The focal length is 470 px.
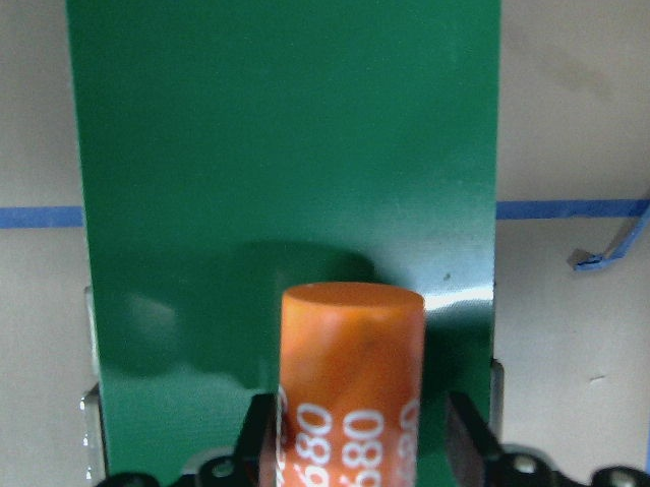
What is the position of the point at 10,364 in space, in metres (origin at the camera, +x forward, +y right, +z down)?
(0.234, -0.156, 0.060)

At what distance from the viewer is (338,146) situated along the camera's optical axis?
0.169 meters

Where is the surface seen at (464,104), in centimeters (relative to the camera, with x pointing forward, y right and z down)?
(17.2, 5.1, -5.1)

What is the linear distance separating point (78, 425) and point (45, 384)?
2.7 centimetres

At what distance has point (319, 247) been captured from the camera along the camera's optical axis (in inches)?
6.81

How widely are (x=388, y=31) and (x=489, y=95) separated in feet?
0.145

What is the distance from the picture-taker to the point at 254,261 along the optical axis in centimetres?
17.0

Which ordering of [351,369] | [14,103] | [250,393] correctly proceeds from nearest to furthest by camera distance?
1. [351,369]
2. [250,393]
3. [14,103]

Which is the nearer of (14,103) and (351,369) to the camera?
(351,369)

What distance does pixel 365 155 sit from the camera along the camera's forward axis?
0.170 meters

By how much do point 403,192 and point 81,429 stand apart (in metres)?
0.205

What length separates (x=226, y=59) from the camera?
0.524 ft

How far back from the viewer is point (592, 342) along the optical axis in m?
0.278

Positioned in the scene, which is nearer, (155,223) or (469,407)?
(469,407)

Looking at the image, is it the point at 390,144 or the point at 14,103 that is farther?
the point at 14,103

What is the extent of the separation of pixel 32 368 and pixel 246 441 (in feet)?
0.555

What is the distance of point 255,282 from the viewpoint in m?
0.171

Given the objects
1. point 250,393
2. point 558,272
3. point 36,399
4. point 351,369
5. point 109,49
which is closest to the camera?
point 351,369

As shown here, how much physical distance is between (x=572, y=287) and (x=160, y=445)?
0.759ft

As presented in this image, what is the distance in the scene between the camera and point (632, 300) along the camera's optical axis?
0.278 metres

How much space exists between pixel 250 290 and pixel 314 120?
0.214 ft

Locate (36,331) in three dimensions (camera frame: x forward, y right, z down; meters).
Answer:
(0.234, -0.143, 0.044)

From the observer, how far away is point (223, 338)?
0.172m
